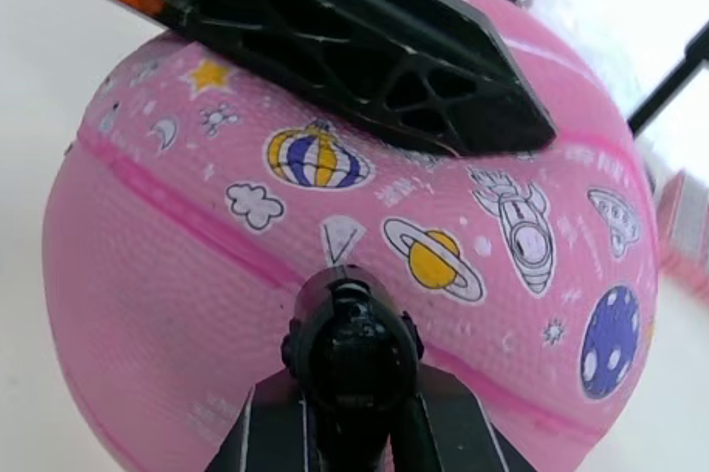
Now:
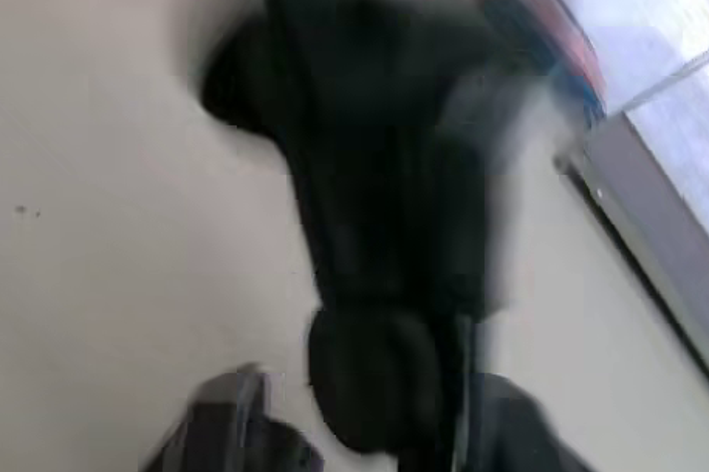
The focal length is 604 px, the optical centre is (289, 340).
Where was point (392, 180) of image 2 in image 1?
moved
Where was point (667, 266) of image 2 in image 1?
out of view
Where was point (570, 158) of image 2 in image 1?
out of view
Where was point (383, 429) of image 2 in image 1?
on the gripper
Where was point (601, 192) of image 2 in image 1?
out of view
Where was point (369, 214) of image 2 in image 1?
moved
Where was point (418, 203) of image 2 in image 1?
moved
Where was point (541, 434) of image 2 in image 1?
on the gripper
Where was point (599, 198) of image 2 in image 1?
out of view
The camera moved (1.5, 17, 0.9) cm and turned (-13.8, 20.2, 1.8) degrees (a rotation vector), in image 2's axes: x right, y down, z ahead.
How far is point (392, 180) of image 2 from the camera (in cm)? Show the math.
Same point in image 1: it moved, so can't triangulate
Depth ≈ 7.4 cm
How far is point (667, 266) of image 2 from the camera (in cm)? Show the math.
Same point in image 1: out of view, so can't triangulate
Depth ≈ 55.4 cm
